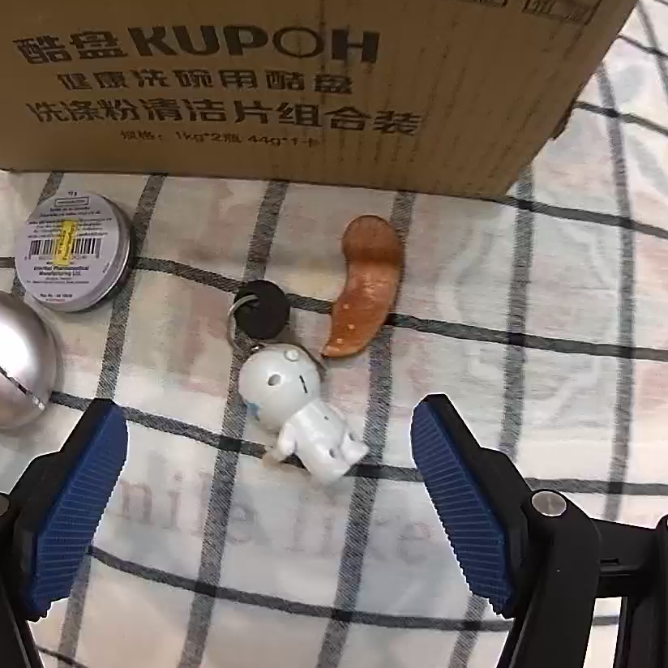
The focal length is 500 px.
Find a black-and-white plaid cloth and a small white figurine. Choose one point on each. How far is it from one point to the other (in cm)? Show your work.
Black-and-white plaid cloth: at (666, 321), depth: about 16.7 cm
Small white figurine: at (280, 383), depth: about 15.5 cm
Difference in the image plane: about 17.2 cm
Depth difference = 16.7 - 15.5 = 1.2 cm
Distance = sqrt(difference in the image plane^2 + depth difference^2) = sqrt(17.2^2 + 1.2^2) = 17.2 cm
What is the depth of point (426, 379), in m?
0.17
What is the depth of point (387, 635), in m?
0.15
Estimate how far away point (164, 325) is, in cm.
19.1
